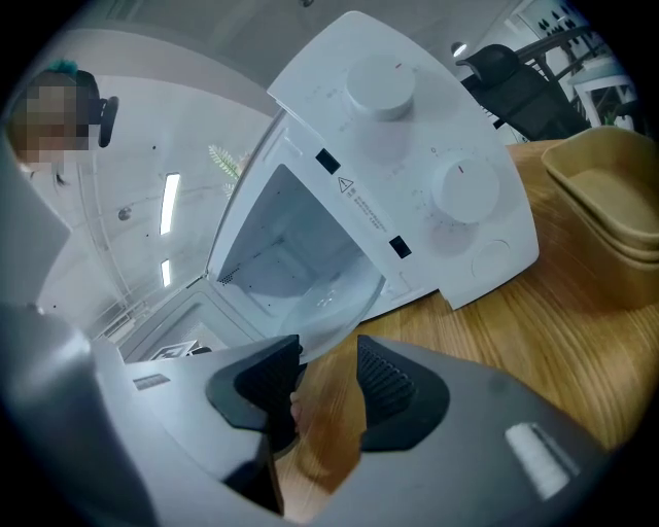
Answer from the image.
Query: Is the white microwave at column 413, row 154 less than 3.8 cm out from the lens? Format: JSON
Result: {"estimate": false}
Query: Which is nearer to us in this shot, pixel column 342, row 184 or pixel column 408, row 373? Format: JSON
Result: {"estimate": "pixel column 408, row 373"}
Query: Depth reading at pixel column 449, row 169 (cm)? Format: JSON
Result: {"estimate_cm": 6.3}
